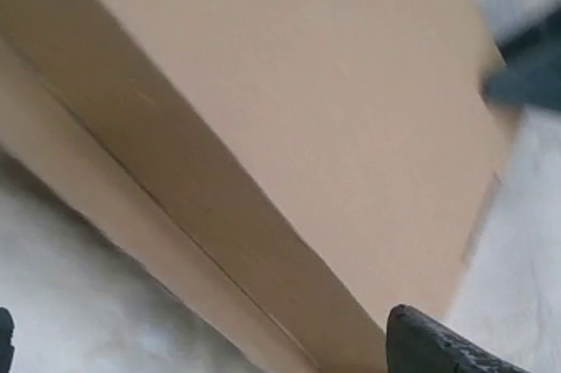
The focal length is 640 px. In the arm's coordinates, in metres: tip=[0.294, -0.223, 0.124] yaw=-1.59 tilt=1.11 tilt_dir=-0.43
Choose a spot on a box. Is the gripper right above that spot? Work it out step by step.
Box: pixel (209, 20)
Spot straight below the gripper: (16, 314)
Offset right in the picture ≈ 0.036 m
Offset up in the picture ≈ 0.100 m
Picture right, in the arm's axes = (cos(yaw), sin(yaw)) = (cos(-1.59), sin(-1.59)) = (-0.019, -1.000)
Picture up, in the arm's axes = (-sin(yaw), cos(yaw)) = (1.000, -0.019)
Move = offset right × picture right + offset up × picture up = 0.036 × (-0.019, -1.000) + 0.100 × (1.000, -0.019) = (0.099, -0.038) m
Target = tip + move = (0.294, -0.223) + (0.099, -0.038) = (0.393, -0.261) m
Distance to move = √(0.099² + (-0.038)²) = 0.106 m
Lined up (within 0.02 m)? 0.106 ≥ 0.02, so no
